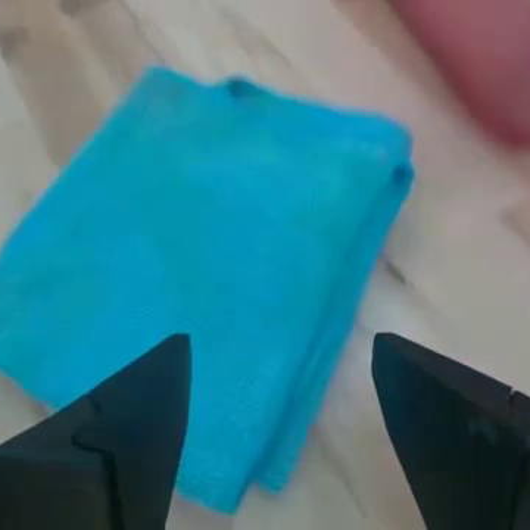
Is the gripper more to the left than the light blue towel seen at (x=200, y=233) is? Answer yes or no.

no

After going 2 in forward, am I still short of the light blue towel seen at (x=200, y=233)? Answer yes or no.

yes

